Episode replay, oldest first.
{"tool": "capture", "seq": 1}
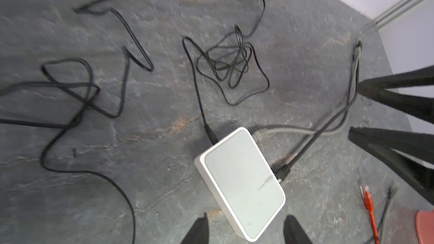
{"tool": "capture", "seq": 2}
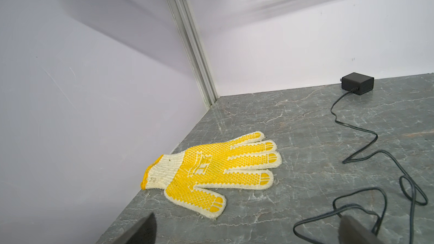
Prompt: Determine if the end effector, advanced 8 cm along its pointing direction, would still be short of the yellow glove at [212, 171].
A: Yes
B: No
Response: A

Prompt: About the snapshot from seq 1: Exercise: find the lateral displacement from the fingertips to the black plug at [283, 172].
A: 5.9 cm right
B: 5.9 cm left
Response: A

